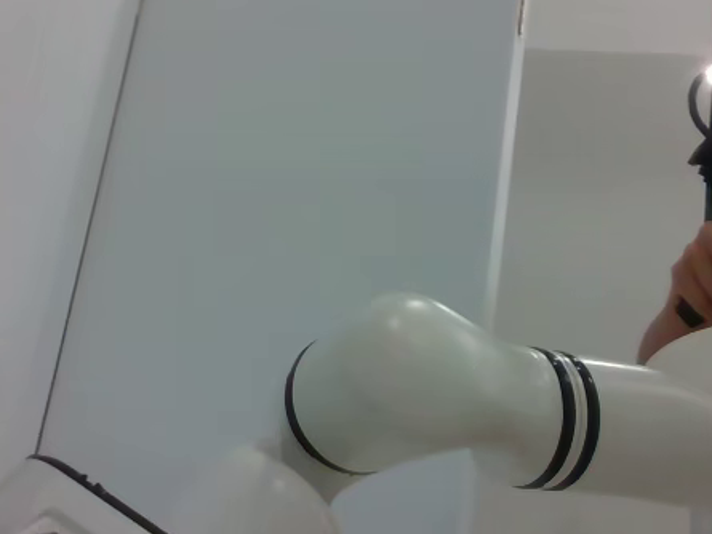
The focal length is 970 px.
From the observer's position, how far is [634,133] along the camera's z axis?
6.846 ft

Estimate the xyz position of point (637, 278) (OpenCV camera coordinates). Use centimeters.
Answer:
(55.8, 2.4, 197.7)

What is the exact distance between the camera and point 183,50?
93.9cm

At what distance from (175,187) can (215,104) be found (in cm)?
9.0

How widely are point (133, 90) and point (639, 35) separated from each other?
1.511 m

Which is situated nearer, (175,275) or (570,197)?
(175,275)

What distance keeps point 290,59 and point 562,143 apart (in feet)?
4.150

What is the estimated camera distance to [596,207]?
80.21 inches

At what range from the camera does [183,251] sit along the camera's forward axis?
87.7 centimetres

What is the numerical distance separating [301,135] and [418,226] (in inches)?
5.56

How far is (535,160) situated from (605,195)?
0.528ft

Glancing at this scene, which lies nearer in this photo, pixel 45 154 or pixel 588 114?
pixel 45 154

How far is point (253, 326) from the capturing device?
850 millimetres

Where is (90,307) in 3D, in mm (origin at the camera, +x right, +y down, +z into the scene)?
(-239, 37, 869)

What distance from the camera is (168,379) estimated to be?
843mm

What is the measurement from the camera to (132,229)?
88.8 centimetres

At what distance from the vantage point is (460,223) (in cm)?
86.4

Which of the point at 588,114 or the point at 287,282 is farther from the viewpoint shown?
the point at 588,114

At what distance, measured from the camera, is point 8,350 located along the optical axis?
0.791 m

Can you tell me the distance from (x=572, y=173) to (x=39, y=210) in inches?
56.89

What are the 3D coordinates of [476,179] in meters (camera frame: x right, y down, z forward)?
(0.107, -0.078, 0.876)
